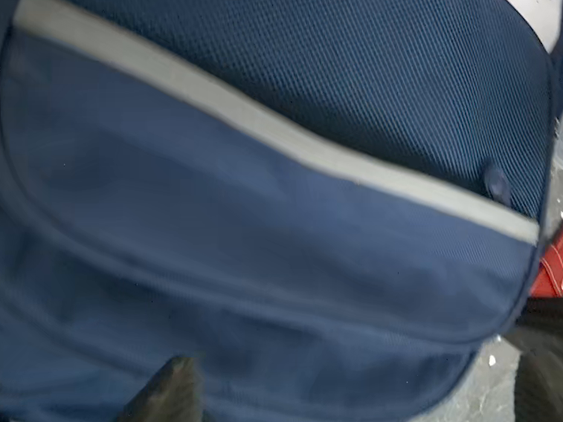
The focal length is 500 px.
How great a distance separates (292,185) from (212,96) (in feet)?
0.13

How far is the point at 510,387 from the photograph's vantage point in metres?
0.44

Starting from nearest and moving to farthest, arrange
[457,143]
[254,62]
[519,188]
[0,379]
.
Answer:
[254,62] < [0,379] < [457,143] < [519,188]

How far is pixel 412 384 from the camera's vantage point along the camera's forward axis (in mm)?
221

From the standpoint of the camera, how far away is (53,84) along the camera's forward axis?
14.9cm

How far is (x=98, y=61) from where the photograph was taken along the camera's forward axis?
152mm

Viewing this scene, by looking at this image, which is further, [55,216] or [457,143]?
[457,143]

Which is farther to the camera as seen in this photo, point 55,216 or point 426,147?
point 426,147

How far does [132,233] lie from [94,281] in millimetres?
19

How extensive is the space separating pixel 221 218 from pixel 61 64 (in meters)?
0.06

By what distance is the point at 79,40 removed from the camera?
0.15m

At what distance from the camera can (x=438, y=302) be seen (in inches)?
8.41

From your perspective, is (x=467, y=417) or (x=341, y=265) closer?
(x=341, y=265)

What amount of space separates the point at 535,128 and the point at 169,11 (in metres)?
0.19

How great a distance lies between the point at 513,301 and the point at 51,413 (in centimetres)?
19.3

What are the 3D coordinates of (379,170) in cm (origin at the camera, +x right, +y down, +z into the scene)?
(3.9, -1.5, 19.3)

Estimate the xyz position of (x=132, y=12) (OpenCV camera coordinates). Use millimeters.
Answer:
(-46, -58, 155)

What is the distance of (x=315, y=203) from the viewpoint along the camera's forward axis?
0.606 feet

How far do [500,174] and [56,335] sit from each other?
187mm

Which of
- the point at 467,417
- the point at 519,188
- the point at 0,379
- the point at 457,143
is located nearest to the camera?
the point at 0,379

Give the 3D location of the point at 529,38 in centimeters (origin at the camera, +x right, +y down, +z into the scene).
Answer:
(12.8, -8.2, 23.1)

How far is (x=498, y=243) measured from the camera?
8.98 inches

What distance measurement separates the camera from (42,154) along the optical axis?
150 millimetres
